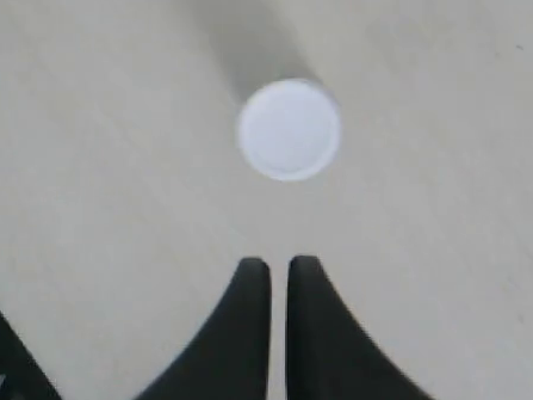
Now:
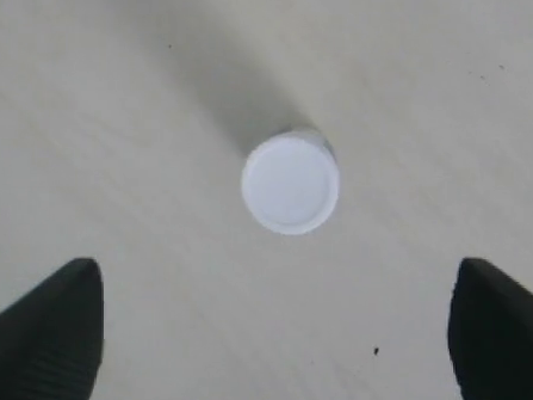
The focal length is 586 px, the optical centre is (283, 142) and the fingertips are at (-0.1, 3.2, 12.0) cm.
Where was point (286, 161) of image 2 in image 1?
[293, 106]
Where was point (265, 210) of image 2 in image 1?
[257, 151]
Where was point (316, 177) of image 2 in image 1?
[320, 127]
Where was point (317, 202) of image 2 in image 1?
[314, 152]
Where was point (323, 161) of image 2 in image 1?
[331, 112]
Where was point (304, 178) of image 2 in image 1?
[308, 126]
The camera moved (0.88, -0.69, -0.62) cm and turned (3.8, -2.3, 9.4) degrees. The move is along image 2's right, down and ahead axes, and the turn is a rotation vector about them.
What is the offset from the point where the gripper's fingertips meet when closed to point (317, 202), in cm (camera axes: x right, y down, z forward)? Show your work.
Match in image 1: (314, 152)
Lens distortion: small
Without the rotation = (314, 152) rotated by (-3.8, 2.3, -9.4) degrees = (342, 184)
Shift in x = 342 - 317 = 25 px
Pixels from centre = 342 - 283 = 59 px
Depth = (focal length * move right - pixels from centre * move ahead) / shift = (586 * 0.88 - 59 * (-0.62)) / 25 = (515.68 - (-36.58)) / 25 = 552.26 / 25 = 22.1 cm
Right of the camera = (x - centre x) * depth / focal length = (317 - 283) * 22.1 / 586 = 1.3 cm
Down from the camera = (y - centre y) * depth / focal length = (202 - 142) * 22.1 / 586 = 2.3 cm
Offset = (right, down, depth) - fingertips = (1.3, 2.3, 22.1) - (-0.1, 3.2, 12.0) = (1.4, -0.9, 10.1) cm
Would closing now pinch that exact spot? no
